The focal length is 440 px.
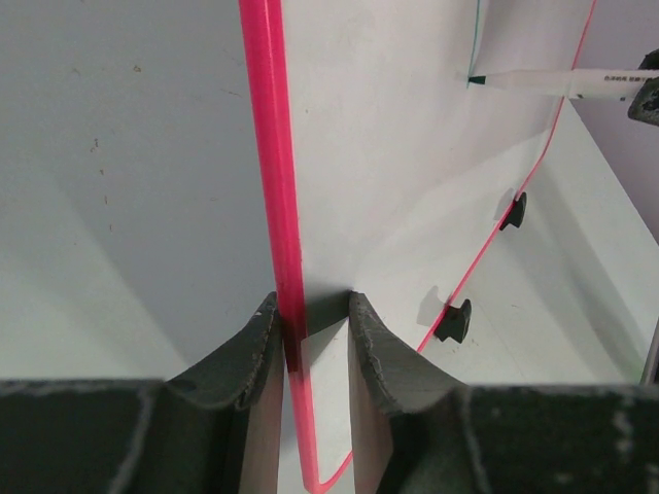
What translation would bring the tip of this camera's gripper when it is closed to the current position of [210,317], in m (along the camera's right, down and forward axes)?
(-0.058, 0.017, 0.080)

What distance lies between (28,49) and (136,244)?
0.113 m

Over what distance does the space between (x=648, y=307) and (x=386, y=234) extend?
1.782 ft

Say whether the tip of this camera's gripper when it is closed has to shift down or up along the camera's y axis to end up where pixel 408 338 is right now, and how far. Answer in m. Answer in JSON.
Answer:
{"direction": "down", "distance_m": 0.030}

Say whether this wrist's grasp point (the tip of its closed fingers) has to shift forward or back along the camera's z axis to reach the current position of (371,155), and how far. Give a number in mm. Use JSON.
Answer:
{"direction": "back", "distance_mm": 24}

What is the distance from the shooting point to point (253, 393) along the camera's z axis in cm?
7.1

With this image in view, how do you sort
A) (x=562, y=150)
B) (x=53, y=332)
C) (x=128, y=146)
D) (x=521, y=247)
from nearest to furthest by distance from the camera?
1. (x=53, y=332)
2. (x=128, y=146)
3. (x=521, y=247)
4. (x=562, y=150)

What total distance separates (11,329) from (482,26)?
22.2cm

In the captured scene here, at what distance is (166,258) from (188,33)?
0.504 ft

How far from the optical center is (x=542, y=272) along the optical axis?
432 mm

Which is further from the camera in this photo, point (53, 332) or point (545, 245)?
point (545, 245)

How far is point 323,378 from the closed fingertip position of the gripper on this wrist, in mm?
27

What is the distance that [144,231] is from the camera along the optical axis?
0.736 ft

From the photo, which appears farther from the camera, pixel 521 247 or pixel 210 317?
pixel 521 247

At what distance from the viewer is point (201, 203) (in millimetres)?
247

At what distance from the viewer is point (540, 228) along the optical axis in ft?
1.497

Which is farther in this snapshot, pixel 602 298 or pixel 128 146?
pixel 602 298

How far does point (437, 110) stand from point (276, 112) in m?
0.088

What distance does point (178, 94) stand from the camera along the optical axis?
0.860 feet

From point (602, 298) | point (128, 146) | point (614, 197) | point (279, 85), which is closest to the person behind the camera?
point (279, 85)

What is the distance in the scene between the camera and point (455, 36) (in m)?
0.146

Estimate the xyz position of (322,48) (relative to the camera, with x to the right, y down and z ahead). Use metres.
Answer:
(-0.001, -0.040, 0.090)

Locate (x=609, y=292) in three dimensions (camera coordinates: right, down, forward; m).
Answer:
(0.315, 0.052, 0.499)

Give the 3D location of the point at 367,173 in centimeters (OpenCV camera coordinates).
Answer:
(1.1, -2.1, 12.6)

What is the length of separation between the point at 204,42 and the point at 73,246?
0.529 ft

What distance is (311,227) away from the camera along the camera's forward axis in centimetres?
11.1

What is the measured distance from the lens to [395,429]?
0.157 ft
